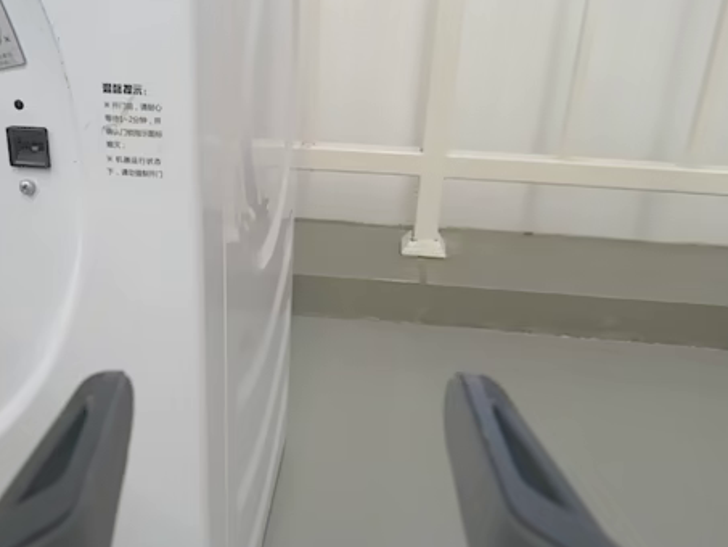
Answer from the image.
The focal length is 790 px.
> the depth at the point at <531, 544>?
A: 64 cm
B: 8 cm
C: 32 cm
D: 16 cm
B: 8 cm
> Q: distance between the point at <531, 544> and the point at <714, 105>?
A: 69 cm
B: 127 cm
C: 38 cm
B: 127 cm
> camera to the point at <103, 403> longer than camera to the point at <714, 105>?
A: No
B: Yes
A: No
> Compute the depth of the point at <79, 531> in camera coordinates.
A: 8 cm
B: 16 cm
A: 8 cm
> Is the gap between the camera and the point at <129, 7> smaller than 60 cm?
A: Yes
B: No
A: Yes
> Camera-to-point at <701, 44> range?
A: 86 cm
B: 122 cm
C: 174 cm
B: 122 cm
